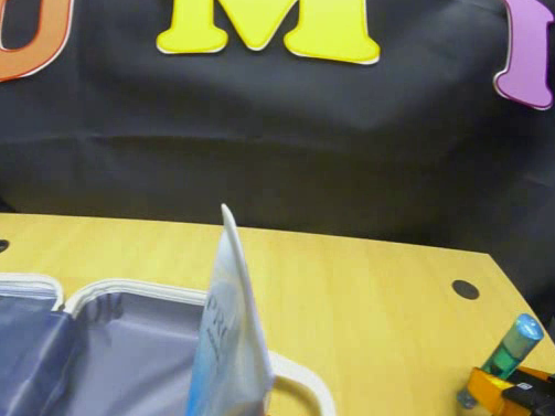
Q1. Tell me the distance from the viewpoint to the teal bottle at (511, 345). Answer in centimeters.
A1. About 26.3 cm

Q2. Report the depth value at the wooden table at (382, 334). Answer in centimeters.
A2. About 39.8 cm

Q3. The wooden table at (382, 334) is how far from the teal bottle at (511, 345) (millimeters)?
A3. About 173 mm

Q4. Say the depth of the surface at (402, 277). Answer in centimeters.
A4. About 52.3 cm

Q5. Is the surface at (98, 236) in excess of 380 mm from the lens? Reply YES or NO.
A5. YES

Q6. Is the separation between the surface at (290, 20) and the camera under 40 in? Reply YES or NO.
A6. YES

